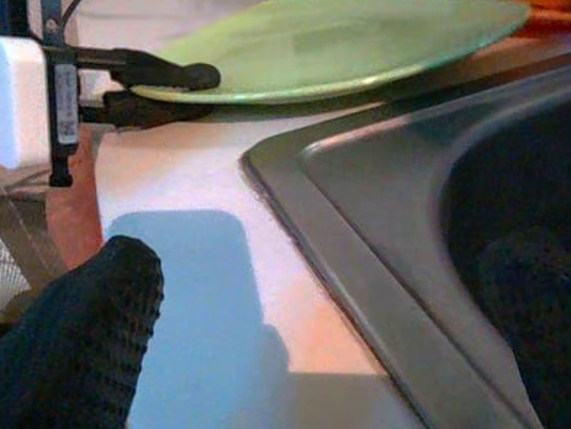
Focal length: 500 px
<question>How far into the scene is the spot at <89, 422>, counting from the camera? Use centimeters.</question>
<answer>6.8 centimeters</answer>
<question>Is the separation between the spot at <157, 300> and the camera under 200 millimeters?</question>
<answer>yes</answer>
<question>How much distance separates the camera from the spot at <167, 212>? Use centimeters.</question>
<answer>20.8 centimeters</answer>
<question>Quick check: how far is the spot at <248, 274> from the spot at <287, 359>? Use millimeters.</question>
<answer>39 millimeters</answer>
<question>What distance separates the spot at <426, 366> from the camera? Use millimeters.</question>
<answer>123 millimeters</answer>
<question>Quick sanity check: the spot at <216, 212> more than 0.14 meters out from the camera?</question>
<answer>yes</answer>
